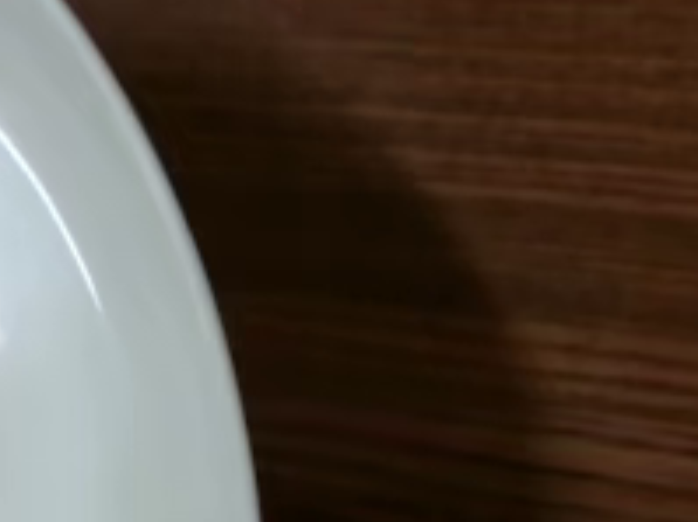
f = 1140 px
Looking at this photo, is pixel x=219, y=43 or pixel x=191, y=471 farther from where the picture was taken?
Pixel x=219, y=43.
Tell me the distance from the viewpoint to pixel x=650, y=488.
Approx. 12.7 centimeters.
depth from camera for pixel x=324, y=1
Approx. 15.0 centimeters.
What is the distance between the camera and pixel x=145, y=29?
Approx. 15.3 centimeters.
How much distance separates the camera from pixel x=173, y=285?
Approx. 10.9 centimeters.
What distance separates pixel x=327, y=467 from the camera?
Approx. 13.2 centimeters.
